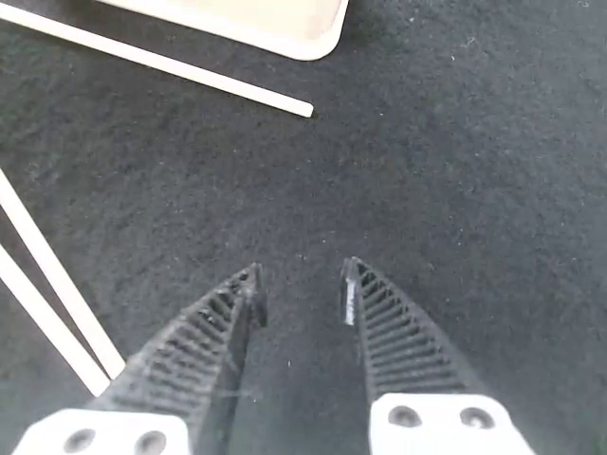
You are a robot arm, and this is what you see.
**Question:** Looking at this photo, what's the depth of the point at column 89, row 204?
**Answer:** 0.168 metres

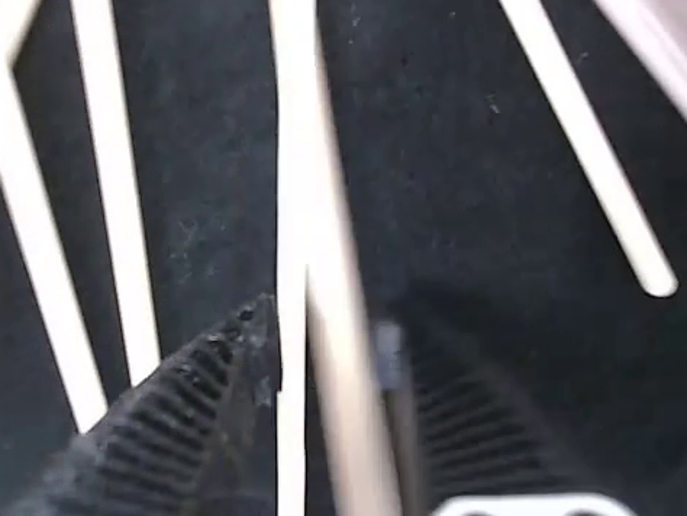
**Question:** Looking at this photo, what's the depth of the point at column 522, row 448?
**Answer:** 0.092 metres

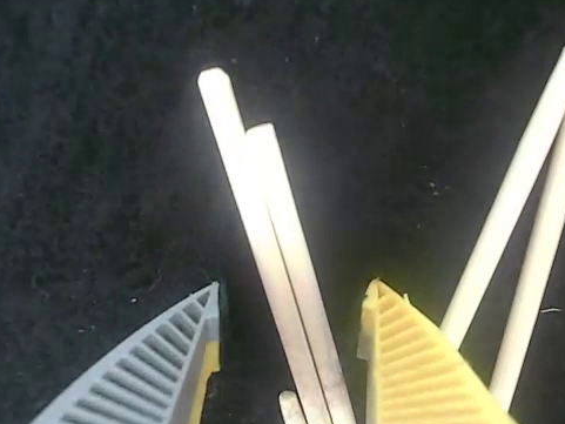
**Question:** Looking at this photo, what's the depth of the point at column 364, row 418?
**Answer:** 0.134 metres

